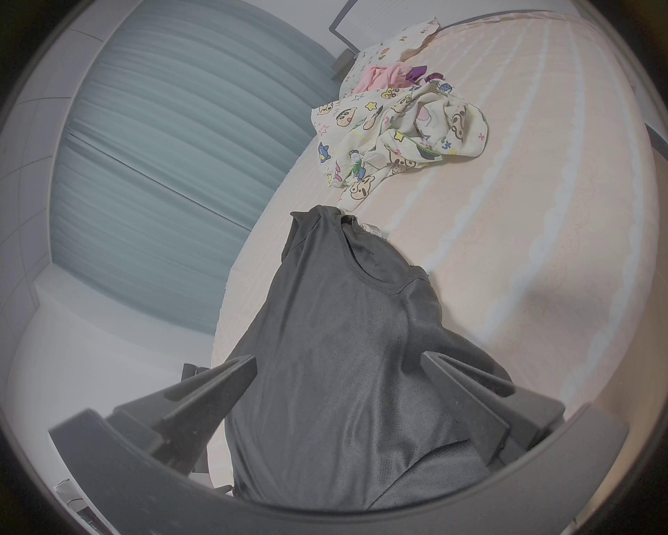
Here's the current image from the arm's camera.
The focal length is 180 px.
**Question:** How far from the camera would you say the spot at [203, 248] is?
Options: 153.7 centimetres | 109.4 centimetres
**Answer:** 153.7 centimetres

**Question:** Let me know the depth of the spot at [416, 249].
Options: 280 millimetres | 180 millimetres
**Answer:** 180 millimetres

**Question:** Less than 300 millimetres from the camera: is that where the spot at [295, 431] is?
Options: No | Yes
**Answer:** Yes

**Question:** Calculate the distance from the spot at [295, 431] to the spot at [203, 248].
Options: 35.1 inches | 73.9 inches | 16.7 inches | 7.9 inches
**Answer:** 73.9 inches

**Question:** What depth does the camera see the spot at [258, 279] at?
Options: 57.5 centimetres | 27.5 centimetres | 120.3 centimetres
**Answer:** 57.5 centimetres

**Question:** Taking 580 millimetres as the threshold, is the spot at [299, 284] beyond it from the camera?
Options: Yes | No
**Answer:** No

